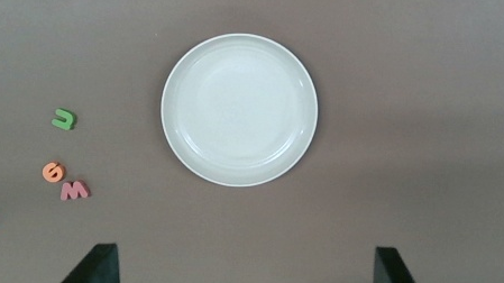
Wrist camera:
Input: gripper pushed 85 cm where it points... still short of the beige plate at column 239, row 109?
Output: no
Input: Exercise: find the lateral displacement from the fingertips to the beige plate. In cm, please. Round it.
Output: left 4 cm
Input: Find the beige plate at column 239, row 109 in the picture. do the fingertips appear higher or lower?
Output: lower
